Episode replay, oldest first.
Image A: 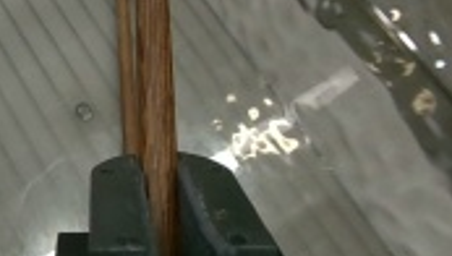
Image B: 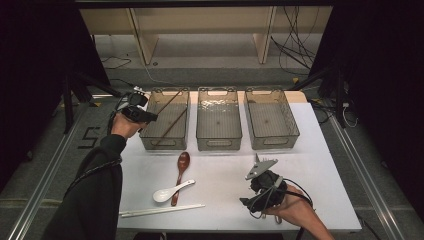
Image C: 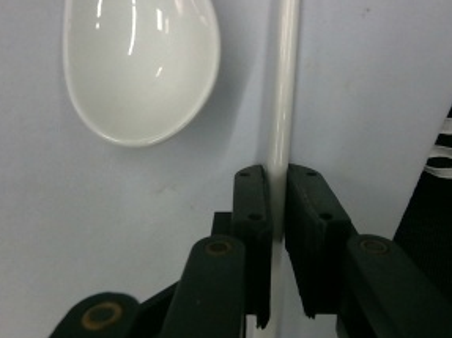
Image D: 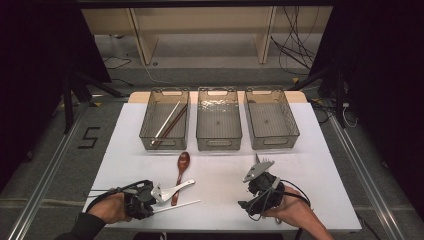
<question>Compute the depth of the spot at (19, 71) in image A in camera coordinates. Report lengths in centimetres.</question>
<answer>22.7 centimeters</answer>
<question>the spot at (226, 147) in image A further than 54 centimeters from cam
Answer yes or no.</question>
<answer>no</answer>
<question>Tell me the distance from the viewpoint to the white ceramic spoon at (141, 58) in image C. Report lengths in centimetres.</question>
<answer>8.9 centimeters</answer>
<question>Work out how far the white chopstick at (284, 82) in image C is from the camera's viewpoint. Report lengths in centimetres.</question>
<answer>10.1 centimeters</answer>
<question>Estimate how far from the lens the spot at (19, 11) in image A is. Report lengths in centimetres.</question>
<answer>23.8 centimeters</answer>
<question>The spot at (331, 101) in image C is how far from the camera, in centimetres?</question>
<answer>10.2 centimeters</answer>
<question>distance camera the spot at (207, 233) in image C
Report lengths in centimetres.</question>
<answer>11.3 centimeters</answer>
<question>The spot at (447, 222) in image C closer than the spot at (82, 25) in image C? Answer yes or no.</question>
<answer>no</answer>
